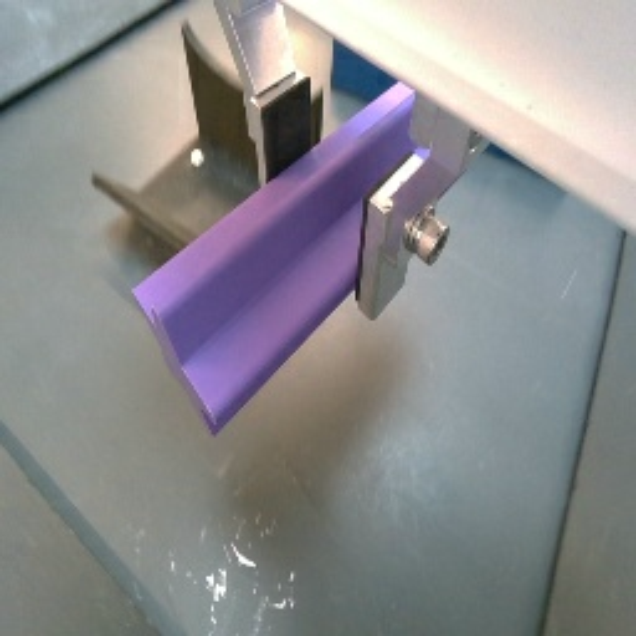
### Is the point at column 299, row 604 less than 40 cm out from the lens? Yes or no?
yes

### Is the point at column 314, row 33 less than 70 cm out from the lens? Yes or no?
yes

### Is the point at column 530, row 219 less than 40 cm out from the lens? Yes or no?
yes

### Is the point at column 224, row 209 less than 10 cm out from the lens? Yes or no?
no

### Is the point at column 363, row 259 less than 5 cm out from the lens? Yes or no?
no

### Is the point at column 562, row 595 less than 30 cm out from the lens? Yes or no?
yes

